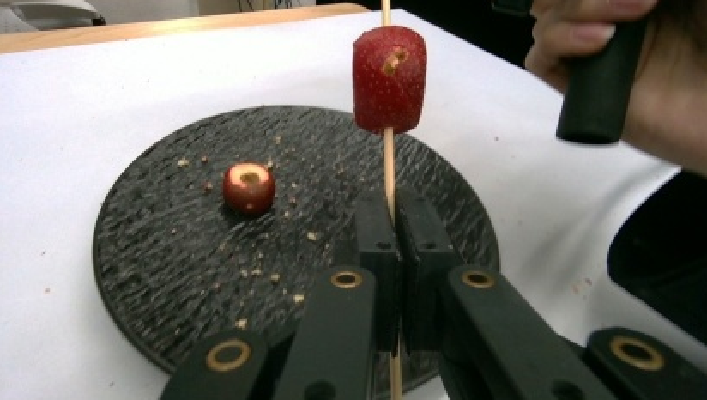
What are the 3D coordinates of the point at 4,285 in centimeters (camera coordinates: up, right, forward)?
(-3.9, -15.9, 16.8)

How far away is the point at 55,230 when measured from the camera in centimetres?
19.3

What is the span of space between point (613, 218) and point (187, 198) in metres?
0.298

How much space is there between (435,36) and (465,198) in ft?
1.203

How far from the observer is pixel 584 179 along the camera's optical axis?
312mm

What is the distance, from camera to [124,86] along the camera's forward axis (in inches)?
11.82

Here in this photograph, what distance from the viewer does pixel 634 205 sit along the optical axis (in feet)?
0.970

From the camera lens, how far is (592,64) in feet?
0.483

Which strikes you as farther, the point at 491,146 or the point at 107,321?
the point at 491,146

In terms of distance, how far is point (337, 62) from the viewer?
1.309 feet

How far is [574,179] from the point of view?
31.0 cm

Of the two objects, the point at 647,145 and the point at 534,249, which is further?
the point at 534,249

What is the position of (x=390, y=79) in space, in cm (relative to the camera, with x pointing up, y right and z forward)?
(3.0, 0.9, 9.2)

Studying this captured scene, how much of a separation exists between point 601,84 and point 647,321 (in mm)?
152

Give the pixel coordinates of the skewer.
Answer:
[386,165]

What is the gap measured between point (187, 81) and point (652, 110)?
32.2 cm

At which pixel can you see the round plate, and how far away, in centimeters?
(160, 277), 16.6 centimeters

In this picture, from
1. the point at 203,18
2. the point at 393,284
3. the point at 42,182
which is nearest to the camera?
the point at 393,284

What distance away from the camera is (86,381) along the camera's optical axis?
0.145m
